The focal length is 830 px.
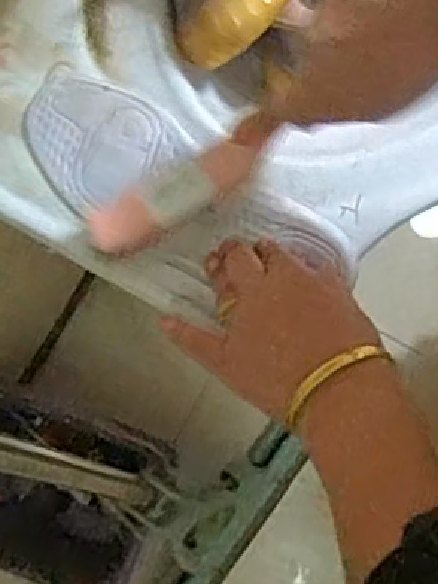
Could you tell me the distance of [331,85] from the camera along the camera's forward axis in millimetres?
429

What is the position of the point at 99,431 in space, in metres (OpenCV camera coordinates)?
(-0.136, 0.154, 1.038)

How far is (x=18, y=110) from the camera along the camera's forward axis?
0.560 m

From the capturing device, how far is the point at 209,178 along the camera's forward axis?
505mm

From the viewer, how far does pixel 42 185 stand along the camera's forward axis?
0.549 meters

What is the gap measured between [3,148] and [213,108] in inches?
5.57

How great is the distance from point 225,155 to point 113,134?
8.6 cm

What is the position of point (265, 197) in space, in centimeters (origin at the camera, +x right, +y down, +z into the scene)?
(3.0, -6.1, 53.1)

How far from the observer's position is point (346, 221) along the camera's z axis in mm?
529

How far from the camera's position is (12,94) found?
56.4cm

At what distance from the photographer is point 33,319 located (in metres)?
1.047

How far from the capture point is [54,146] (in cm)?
55.1

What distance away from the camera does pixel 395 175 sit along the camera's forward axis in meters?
0.519

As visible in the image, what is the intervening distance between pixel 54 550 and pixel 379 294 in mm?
557

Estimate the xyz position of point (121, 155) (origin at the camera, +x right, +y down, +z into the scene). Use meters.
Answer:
(-0.063, -0.089, 0.540)

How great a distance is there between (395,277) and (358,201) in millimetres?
754
